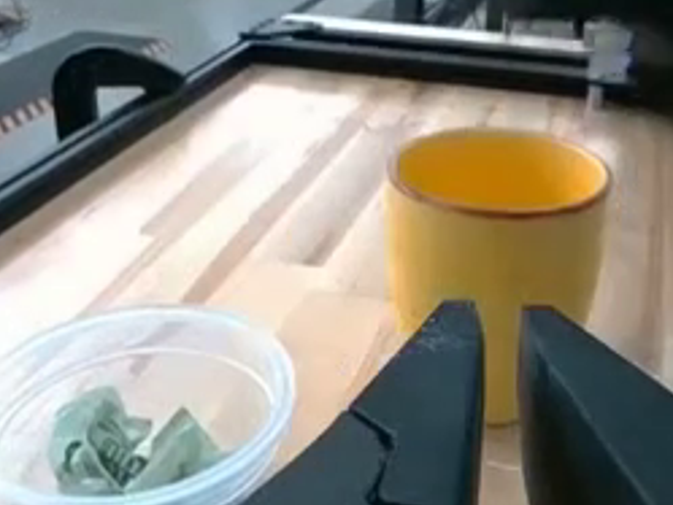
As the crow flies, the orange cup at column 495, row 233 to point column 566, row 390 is 22.5cm.
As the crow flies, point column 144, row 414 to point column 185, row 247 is 16.1cm.
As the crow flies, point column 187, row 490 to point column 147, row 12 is 360.0cm.
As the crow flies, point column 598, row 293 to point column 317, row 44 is 44.9cm.
